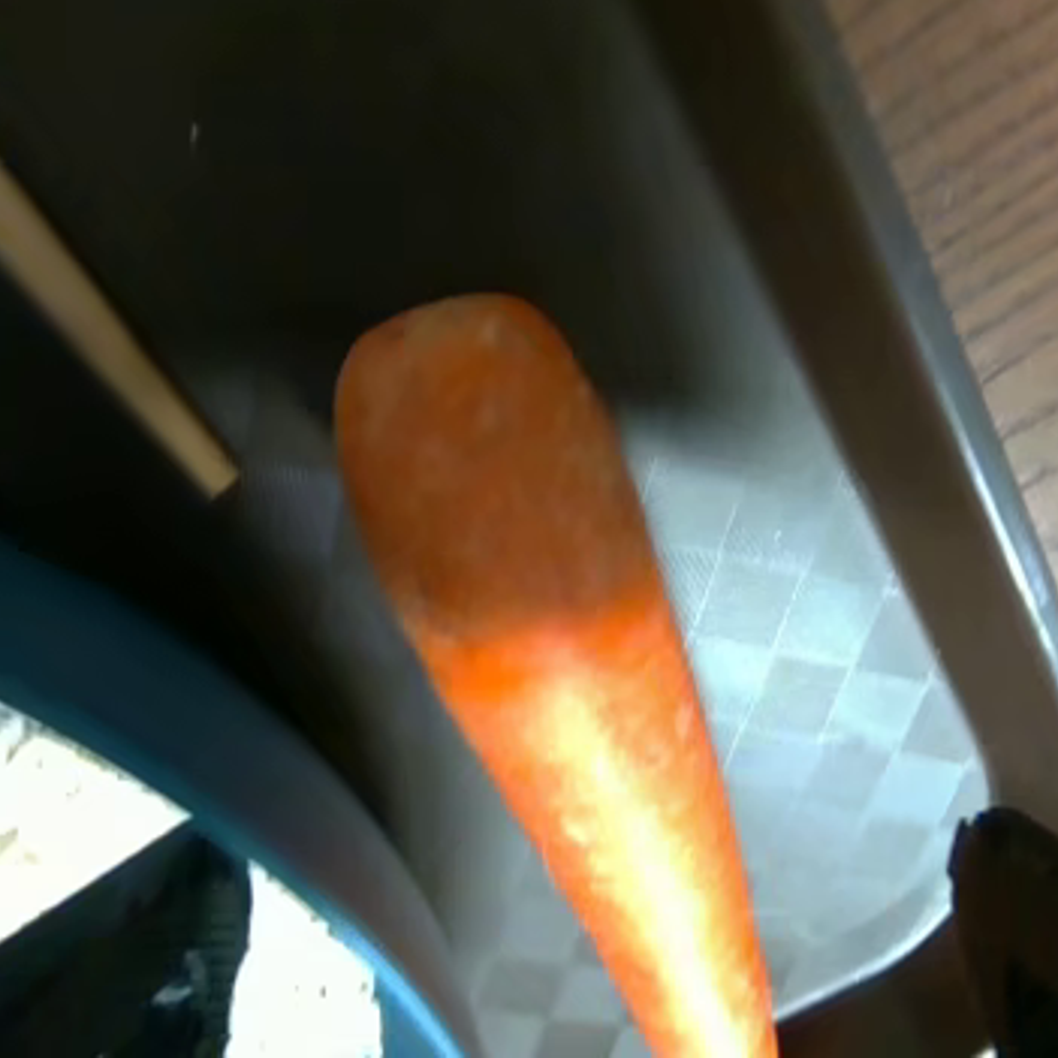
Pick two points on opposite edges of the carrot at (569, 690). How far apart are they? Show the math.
Actual span ≈ 2.7 cm
Opposite edges: (462, 728), (681, 651)
Span in pixels = √((681 - 462)² + (728 - 651)²) = 232 px
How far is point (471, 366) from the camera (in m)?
0.097
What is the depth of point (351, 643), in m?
0.133
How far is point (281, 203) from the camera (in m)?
0.110
